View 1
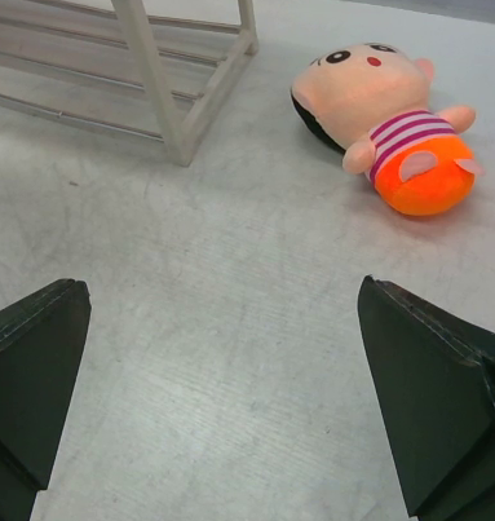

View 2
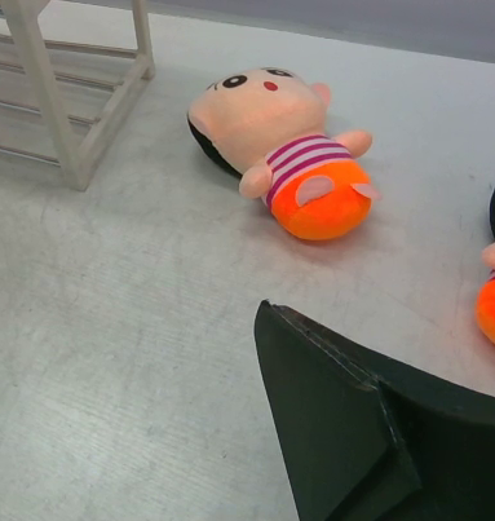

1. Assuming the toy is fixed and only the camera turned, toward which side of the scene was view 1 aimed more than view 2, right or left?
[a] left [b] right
[a] left
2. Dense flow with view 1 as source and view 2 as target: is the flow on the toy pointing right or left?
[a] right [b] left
[b] left
